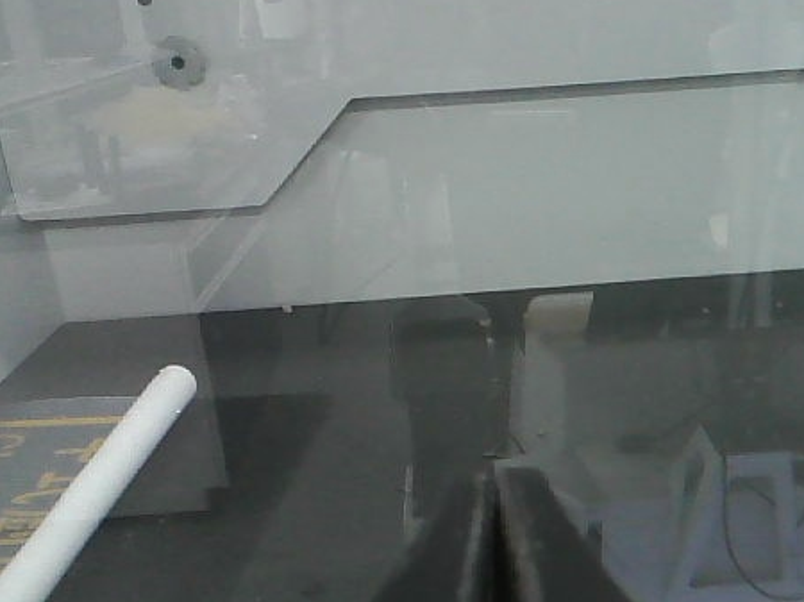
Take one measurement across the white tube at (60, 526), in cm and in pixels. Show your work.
Actual size ≈ 2.9 cm
Endpoints: (48, 517), (83, 544)
Size in pixels = √((83 - 48)² + (544 - 517)²) = 44 px
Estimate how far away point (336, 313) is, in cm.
100.2
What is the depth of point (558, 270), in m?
1.027
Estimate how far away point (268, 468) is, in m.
0.696
